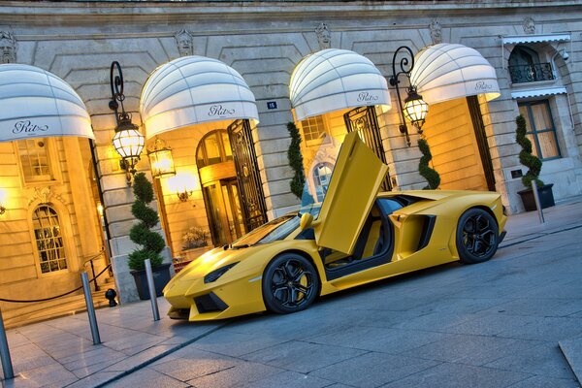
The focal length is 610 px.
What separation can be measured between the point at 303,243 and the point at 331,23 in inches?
428

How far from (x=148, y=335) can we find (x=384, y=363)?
4056 millimetres

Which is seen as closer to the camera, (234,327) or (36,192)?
(234,327)

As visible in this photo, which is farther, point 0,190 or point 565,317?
point 0,190

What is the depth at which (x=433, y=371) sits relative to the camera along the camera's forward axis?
371cm

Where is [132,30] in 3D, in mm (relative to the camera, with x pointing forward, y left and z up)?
(14469, 3766, 3881)

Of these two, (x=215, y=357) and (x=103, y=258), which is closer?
(x=215, y=357)

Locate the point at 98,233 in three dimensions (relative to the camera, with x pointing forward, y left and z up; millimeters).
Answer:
(19312, 6103, -1245)

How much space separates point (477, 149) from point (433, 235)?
12390mm

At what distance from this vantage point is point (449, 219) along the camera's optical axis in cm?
798

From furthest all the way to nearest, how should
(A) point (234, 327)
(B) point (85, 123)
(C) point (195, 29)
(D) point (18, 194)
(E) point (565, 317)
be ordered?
1. (D) point (18, 194)
2. (C) point (195, 29)
3. (B) point (85, 123)
4. (A) point (234, 327)
5. (E) point (565, 317)

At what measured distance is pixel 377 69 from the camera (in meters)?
16.6

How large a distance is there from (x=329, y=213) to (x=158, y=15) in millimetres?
9270

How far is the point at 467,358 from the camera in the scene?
12.6ft

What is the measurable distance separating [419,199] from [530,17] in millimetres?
14065

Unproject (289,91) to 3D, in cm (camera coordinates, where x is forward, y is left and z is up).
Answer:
(1602, 4, 269)

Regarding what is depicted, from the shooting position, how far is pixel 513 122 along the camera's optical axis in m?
18.5

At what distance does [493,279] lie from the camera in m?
6.68

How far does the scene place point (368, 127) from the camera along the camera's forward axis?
56.0ft

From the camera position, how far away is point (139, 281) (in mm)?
12812

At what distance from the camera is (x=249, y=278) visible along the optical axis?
6820mm

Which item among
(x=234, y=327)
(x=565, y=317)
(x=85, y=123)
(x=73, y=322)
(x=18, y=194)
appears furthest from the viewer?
(x=18, y=194)

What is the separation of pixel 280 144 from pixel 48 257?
27.0 feet
